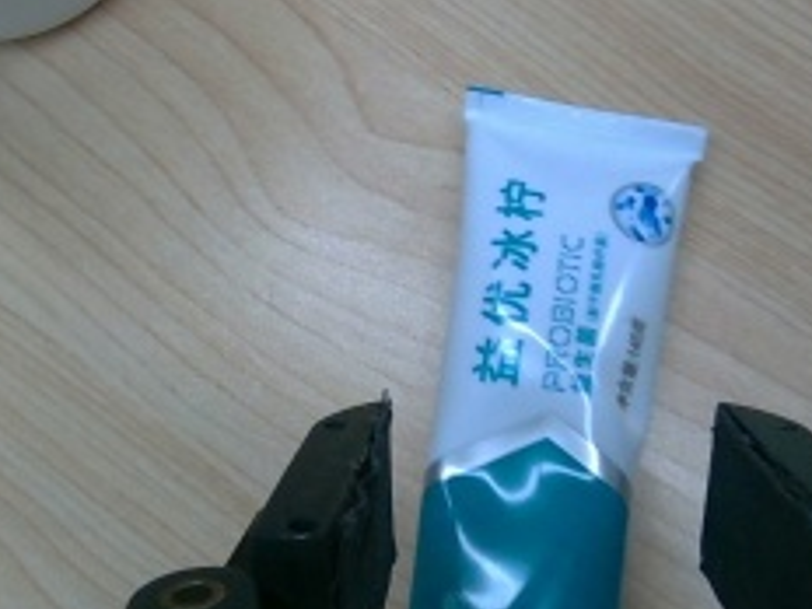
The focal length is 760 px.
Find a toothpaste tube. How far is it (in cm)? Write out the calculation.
Pixel: (540, 481)
Edge pixels: (432, 459), (627, 482)
Span in the image = sqrt((627 - 432)^2 + (482 - 459)^2) = 196 px
Real span: about 3.2 cm
Distance from the camera = focal length * real span / span in the image = 760 * 3.2 / 196 = 12.4 cm
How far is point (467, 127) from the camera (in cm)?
14.1
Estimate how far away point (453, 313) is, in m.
0.133
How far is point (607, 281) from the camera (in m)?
0.130
